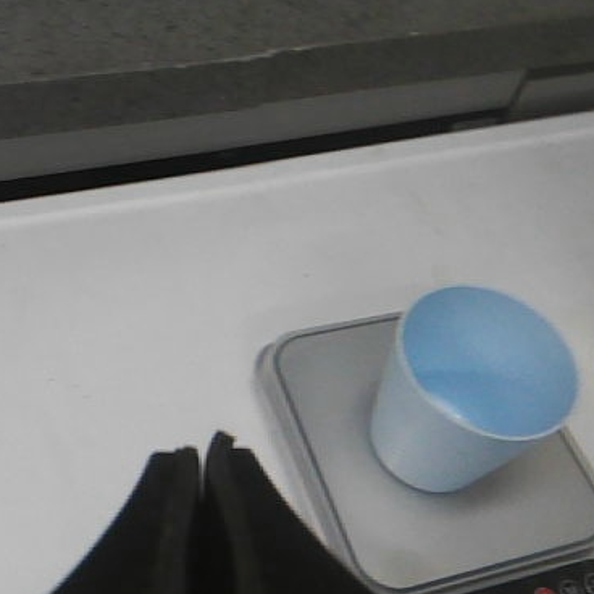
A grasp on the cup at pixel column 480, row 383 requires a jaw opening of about 96 millimetres.
